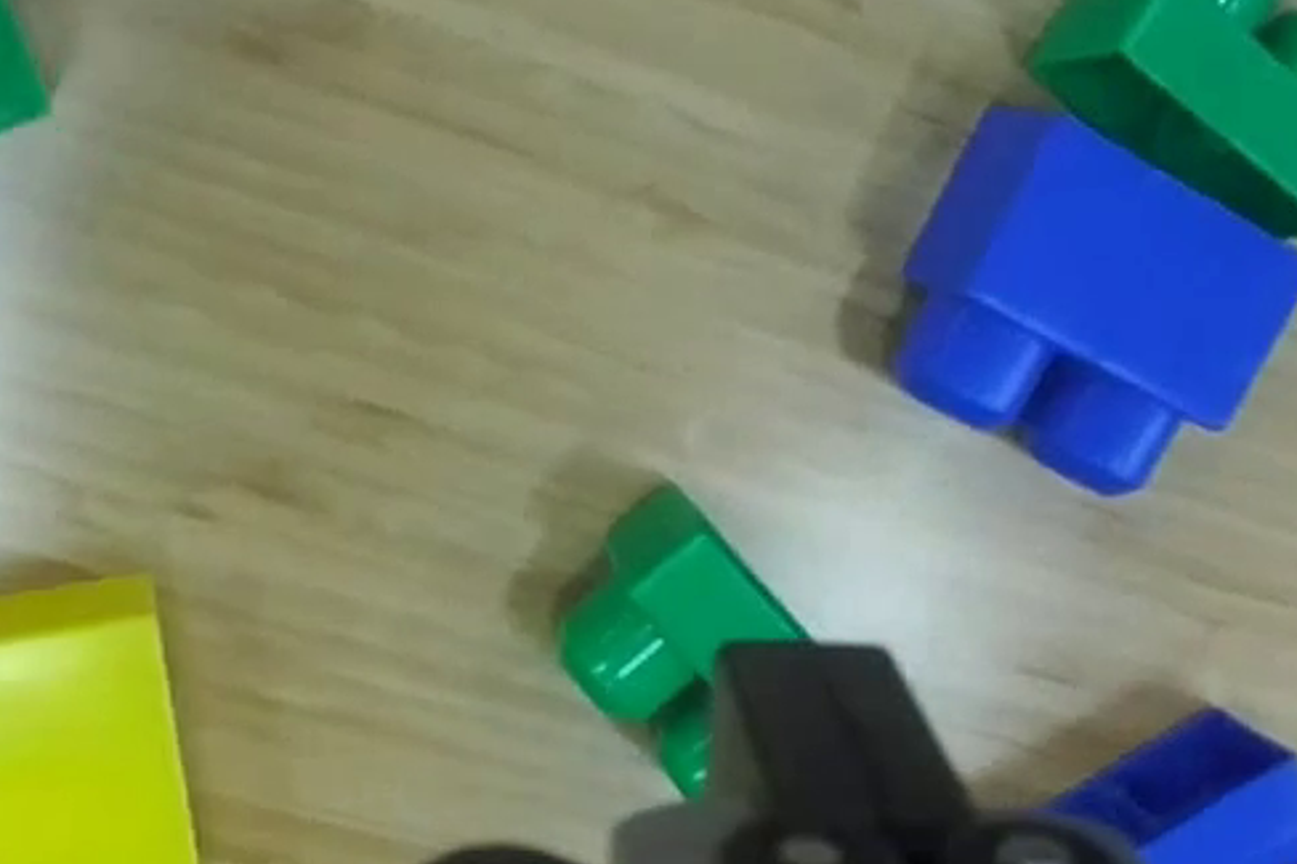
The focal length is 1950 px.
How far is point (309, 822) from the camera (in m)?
0.395
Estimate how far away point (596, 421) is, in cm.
38.4
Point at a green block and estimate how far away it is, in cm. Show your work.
Position in the image: (702, 599)
Edge pixels: (599, 711), (745, 564)
Apparent span = sqrt((745 - 599)**2 + (711 - 564)**2) = 207 px
Real span ~ 3.9 cm
Depth = focal length * real span / apparent span = 1950 * 3.9 / 207 = 36.7 cm
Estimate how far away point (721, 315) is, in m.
0.382
